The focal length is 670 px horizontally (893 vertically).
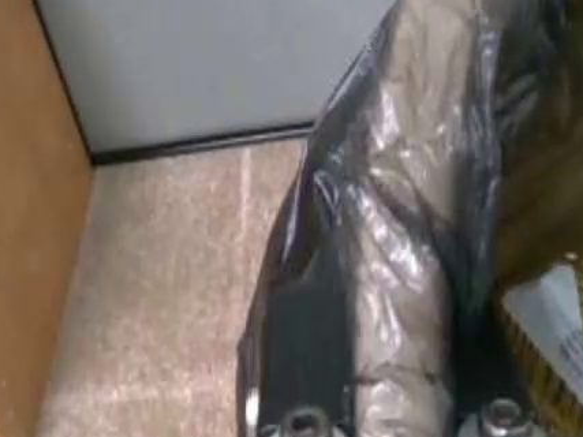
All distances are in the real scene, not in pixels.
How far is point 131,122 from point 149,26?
4.29 inches

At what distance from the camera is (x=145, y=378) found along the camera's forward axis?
2.156 feet

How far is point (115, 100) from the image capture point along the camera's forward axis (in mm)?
780

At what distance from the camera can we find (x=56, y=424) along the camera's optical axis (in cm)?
64.6

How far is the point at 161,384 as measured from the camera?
2.139ft

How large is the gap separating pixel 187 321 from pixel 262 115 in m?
0.209

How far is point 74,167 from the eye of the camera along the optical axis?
30.52 inches

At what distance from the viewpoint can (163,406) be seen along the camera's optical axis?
638mm

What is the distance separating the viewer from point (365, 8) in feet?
2.299

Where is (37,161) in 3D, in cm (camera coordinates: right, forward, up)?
(-25.7, 69.2, 4.2)

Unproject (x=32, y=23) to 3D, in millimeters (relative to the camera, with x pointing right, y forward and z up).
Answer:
(-263, 697, 148)

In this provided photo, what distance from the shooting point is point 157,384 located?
0.653 meters

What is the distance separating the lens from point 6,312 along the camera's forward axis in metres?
0.615

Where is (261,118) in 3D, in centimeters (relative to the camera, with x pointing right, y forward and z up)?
(-3.5, 79.2, 8.6)
